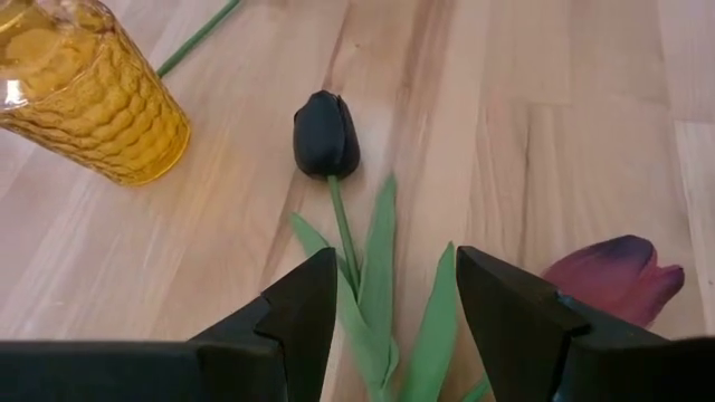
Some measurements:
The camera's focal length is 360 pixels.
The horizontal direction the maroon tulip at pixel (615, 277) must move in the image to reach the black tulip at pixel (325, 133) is left.
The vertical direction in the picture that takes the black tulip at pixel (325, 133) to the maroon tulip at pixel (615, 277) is down.
